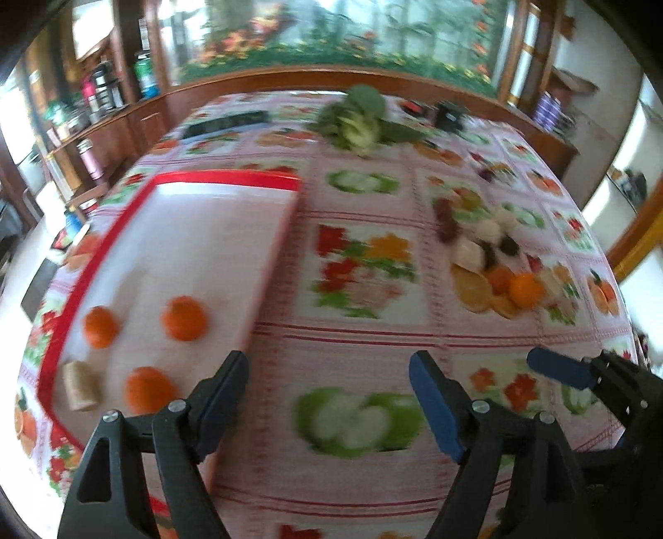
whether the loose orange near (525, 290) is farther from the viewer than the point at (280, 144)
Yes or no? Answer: No.
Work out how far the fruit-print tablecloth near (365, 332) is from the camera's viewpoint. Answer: Roughly 180 mm.
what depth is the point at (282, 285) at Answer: Roughly 198 mm.
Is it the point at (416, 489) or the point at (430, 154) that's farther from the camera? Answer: The point at (430, 154).
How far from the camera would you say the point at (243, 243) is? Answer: Roughly 219 mm.
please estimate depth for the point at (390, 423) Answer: Roughly 145 mm.
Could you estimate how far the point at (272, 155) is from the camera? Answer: Roughly 309 mm.
